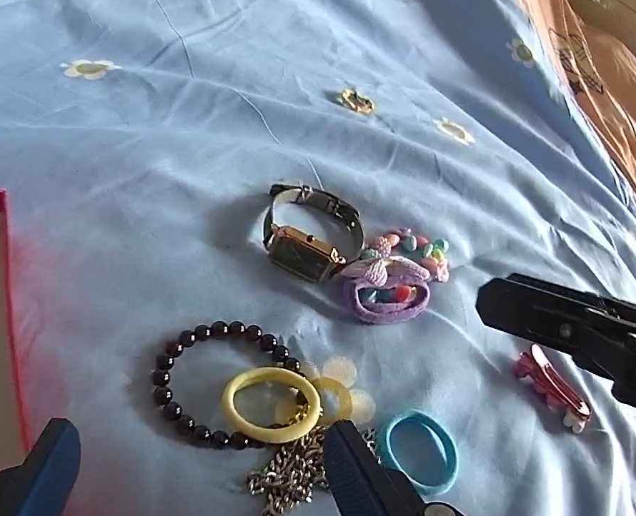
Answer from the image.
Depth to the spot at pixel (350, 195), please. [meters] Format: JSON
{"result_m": 0.27}
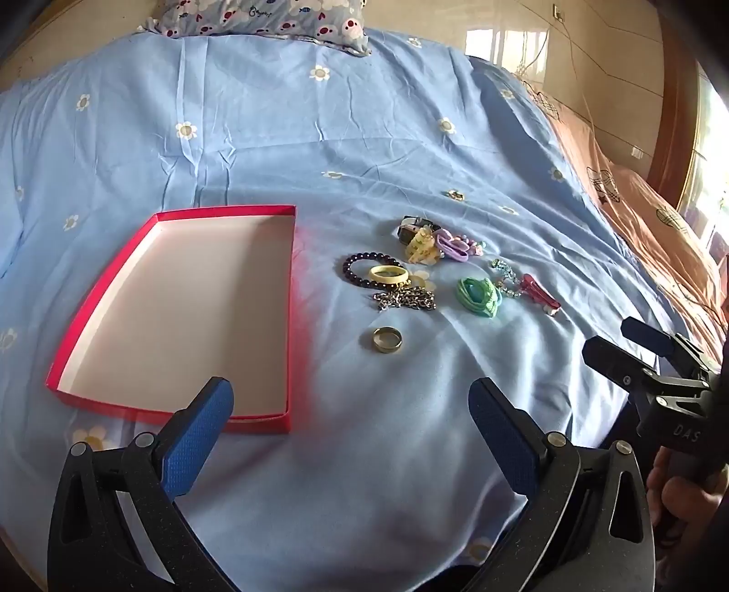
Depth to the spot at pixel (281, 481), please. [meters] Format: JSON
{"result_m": 0.13}
